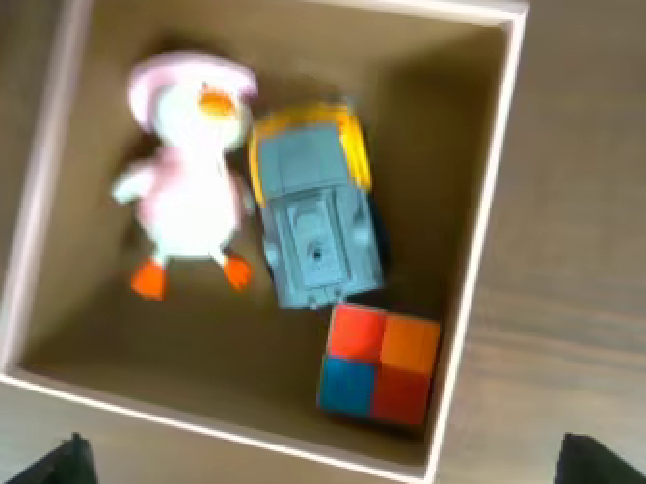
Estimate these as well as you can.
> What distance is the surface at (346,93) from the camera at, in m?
Roughly 0.340 meters from the viewpoint.
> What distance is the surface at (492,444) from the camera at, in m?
Roughly 0.334 meters from the viewpoint.
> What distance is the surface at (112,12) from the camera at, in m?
Roughly 0.289 meters from the viewpoint.
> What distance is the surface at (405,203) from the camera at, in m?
Roughly 0.343 meters from the viewpoint.
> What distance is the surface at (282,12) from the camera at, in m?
Roughly 0.280 meters from the viewpoint.
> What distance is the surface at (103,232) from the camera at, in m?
Roughly 0.328 meters from the viewpoint.
